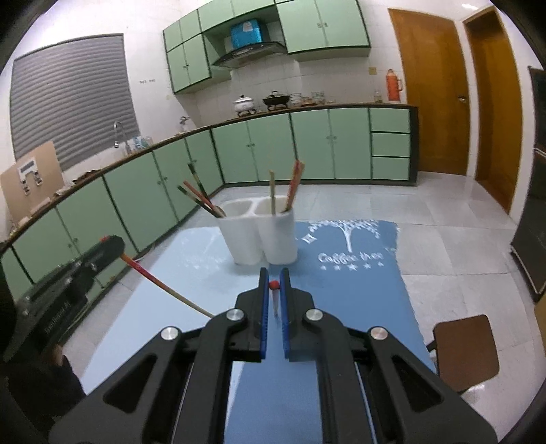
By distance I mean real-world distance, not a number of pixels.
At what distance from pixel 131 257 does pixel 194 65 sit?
86.07 inches

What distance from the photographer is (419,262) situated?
3.114ft

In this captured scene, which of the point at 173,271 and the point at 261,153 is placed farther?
the point at 261,153

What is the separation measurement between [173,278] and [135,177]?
132.3 cm

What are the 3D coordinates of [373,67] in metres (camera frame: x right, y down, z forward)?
(1.083, -1.694, 1.600)

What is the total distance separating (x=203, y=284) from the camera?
0.408 metres

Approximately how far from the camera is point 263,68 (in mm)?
2014

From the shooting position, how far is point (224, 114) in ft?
8.258

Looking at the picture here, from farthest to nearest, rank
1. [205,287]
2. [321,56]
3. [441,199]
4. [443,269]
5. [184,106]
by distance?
[184,106] → [321,56] → [441,199] → [443,269] → [205,287]

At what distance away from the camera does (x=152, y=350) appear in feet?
0.175

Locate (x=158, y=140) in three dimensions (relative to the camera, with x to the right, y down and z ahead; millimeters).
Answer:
(-1344, -963, 2045)

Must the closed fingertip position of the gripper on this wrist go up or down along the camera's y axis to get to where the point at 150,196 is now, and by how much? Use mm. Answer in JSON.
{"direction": "up", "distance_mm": 257}

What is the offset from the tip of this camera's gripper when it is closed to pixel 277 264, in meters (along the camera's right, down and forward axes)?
(0.007, 0.049, 0.296)

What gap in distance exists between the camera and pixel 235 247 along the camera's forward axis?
1.373 ft

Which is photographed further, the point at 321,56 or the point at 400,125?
the point at 321,56

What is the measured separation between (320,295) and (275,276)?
0.101 m

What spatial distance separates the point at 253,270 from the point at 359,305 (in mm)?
221

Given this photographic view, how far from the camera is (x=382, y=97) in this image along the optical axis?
5.563 ft

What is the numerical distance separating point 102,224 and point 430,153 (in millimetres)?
3282

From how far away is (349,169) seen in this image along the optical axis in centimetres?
187.1

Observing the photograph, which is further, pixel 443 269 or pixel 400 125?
pixel 400 125

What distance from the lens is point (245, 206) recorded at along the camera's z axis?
16.77 inches

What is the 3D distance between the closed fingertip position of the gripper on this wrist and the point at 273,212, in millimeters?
231

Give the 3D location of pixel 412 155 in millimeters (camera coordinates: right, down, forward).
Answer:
(1273, -618, 1539)

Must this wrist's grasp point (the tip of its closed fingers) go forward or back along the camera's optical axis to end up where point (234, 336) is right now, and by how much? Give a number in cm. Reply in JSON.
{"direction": "back", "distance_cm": 5.9}

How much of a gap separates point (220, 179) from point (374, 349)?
8.234 ft

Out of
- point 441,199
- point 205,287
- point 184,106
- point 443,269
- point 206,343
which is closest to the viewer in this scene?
point 206,343
